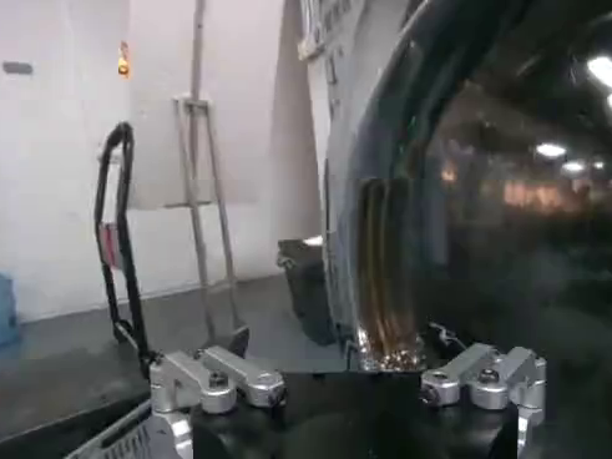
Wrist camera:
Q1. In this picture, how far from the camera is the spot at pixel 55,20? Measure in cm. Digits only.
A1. 267.9

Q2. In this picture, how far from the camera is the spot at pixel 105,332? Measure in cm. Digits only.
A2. 229.3

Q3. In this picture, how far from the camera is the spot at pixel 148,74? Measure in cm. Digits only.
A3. 131.4

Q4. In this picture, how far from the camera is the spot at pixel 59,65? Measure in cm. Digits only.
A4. 268.3

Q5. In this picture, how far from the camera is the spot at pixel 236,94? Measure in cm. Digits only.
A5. 154.8

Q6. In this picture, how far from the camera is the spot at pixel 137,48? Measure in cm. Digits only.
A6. 128.3

